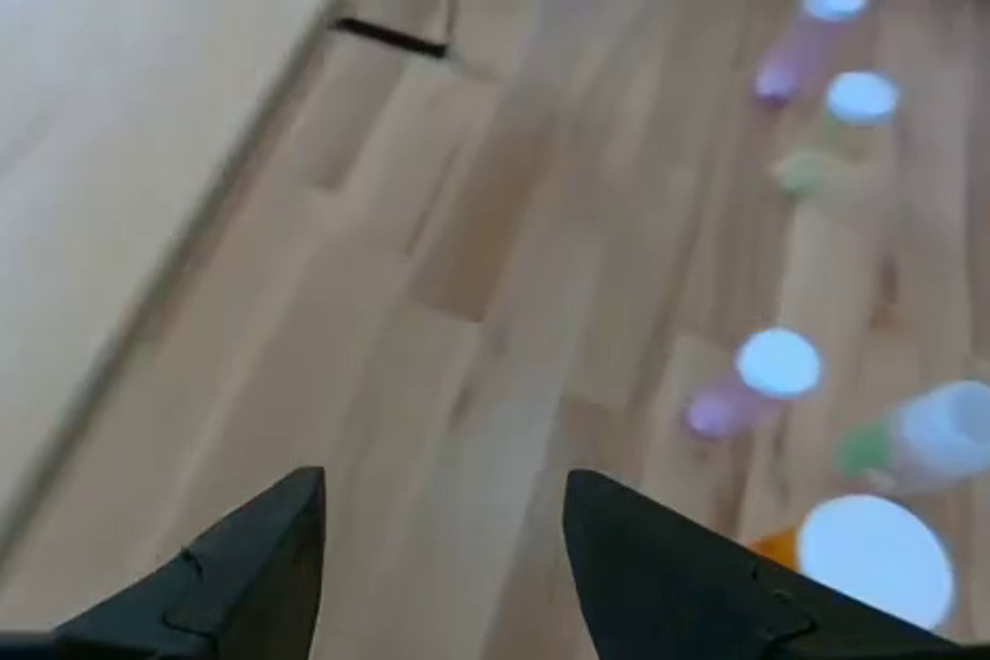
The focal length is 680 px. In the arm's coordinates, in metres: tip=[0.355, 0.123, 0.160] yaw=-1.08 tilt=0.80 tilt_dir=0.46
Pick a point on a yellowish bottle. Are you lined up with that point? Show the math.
Yellowish bottle: pixel (833, 146)
Spot straight below the gripper: (410, 628)
Gap right in the image ≈ 0.204 m
Gap up in the image ≈ 0.215 m
Image right, in the arm's axes = (cos(yaw), sin(yaw)) = (cos(-1.08), sin(-1.08)) = (0.471, -0.882)
Image up, in the arm's axes = (-sin(yaw), cos(yaw)) = (0.882, 0.471)
Move = gap right × image right + gap up × image up = 0.204 × (0.471, -0.882) + 0.215 × (0.882, 0.471) = (0.286, -0.079) m
Target = tip + move = (0.355, 0.123) + (0.286, -0.079) = (0.641, 0.044) m
Length of the move = √(0.286² + (-0.079)²) = 0.297 m
Lined up (within 0.02 m)? 0.297 ≥ 0.02, so no
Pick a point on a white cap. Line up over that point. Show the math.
White cap: pixel (869, 549)
Spot straight below the gripper: (410, 628)
Gap right in the image ≈ 0.145 m
Gap up in the image ≈ 0.017 m
Image right, in the arm's axes = (cos(yaw), sin(yaw)) = (cos(-1.08), sin(-1.08)) = (0.471, -0.882)
Image up, in the arm's axes = (-sin(yaw), cos(yaw)) = (0.882, 0.471)
Move = gap right × image right + gap up × image up = 0.145 × (0.471, -0.882) + 0.017 × (0.882, 0.471) = (0.083, -0.120) m
Target = tip + move = (0.355, 0.123) + (0.083, -0.120) = (0.438, 0.003) m
Length of the move = √(0.083² + (-0.120)²) = 0.146 m
Lined up already (within 0.02 m)? 0.146 ≥ 0.02, so no
